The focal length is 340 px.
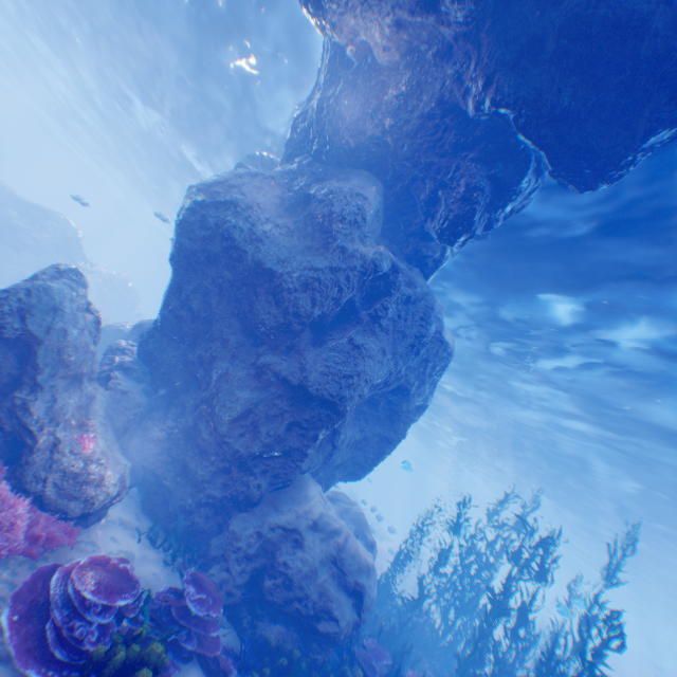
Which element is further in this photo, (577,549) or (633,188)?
(577,549)

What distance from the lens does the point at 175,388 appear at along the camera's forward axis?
30.6 feet

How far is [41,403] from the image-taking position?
597cm

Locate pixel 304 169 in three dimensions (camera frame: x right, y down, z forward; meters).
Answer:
(-0.97, -4.77, 9.56)

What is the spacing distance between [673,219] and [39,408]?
528 inches

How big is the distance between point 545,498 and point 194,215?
33.1 metres

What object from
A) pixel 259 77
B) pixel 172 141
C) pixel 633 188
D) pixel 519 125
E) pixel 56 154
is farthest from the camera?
pixel 56 154

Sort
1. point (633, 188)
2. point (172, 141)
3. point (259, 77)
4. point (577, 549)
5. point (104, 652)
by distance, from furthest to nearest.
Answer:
point (577, 549) > point (172, 141) > point (259, 77) > point (633, 188) > point (104, 652)

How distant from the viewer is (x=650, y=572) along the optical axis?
25.5m

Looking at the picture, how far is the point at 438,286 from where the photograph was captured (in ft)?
50.2

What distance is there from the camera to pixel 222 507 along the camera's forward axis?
27.4ft

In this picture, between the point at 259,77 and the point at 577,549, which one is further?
the point at 577,549

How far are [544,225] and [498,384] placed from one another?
11.0m

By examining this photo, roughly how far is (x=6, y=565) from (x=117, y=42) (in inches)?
912

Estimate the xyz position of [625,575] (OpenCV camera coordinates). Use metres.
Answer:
(25.45, 21.05, 30.00)

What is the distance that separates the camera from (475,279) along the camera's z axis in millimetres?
13359

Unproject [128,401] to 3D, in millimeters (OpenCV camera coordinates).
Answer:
(-5147, 1543, 8297)

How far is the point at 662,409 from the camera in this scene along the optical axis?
12133 mm

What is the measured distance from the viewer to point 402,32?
20.6 feet

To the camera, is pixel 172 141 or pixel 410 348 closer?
pixel 410 348

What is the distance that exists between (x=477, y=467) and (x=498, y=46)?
35991 millimetres

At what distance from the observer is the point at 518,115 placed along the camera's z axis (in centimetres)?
605

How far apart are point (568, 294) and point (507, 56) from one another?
776 cm
